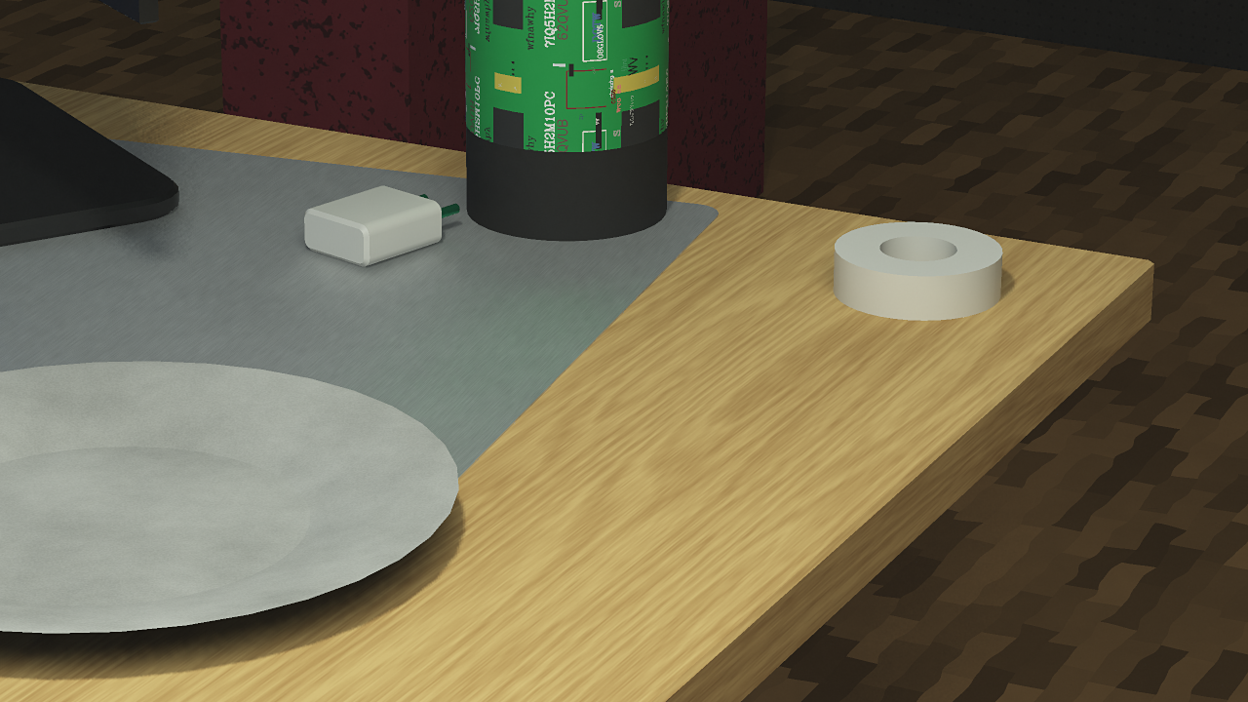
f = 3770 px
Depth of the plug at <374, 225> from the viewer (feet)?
5.2
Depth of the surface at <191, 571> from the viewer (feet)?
4.2
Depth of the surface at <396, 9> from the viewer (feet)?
10.2
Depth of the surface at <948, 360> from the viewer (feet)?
4.9
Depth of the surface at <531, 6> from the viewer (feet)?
5.2
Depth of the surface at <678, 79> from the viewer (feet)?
11.8
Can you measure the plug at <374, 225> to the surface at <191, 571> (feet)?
1.1
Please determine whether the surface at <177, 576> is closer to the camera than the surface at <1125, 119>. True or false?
true
